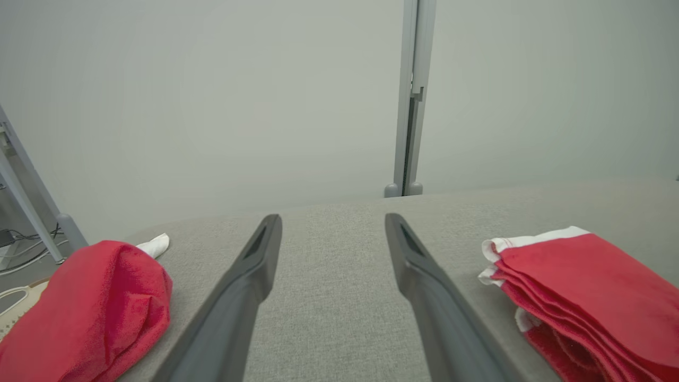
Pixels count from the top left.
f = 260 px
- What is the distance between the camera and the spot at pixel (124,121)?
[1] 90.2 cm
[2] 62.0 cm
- [2]
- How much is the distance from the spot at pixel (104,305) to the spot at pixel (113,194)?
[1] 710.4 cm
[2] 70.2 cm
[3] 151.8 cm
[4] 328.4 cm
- [2]
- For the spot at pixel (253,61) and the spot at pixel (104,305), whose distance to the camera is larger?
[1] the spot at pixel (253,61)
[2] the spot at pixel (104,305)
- [1]
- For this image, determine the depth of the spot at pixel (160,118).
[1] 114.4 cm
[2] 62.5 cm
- [2]
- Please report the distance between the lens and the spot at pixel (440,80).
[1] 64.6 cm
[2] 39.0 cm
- [1]
